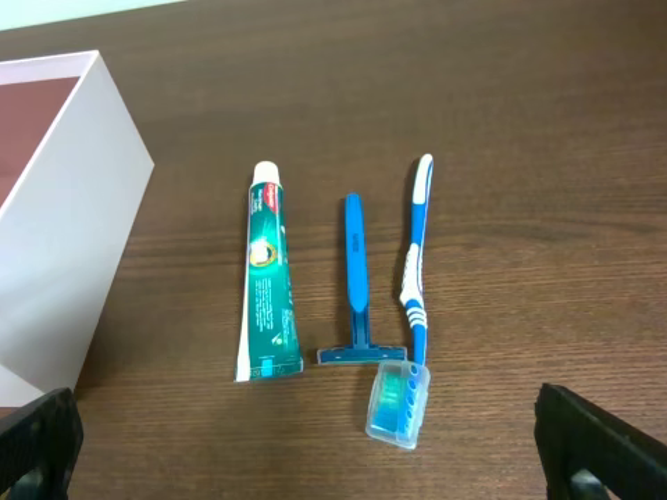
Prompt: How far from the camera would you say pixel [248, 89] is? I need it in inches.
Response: 15.6 inches

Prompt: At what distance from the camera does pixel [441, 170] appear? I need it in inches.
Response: 12.3 inches

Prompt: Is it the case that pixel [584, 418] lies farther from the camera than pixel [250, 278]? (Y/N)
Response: N

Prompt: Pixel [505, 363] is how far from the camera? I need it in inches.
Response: 8.8 inches

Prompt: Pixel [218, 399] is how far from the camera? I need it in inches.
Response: 8.7 inches

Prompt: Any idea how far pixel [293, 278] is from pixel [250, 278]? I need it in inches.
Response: 1.1 inches

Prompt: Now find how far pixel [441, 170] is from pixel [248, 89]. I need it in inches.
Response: 7.6 inches

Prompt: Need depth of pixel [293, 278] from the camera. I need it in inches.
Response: 10.4 inches

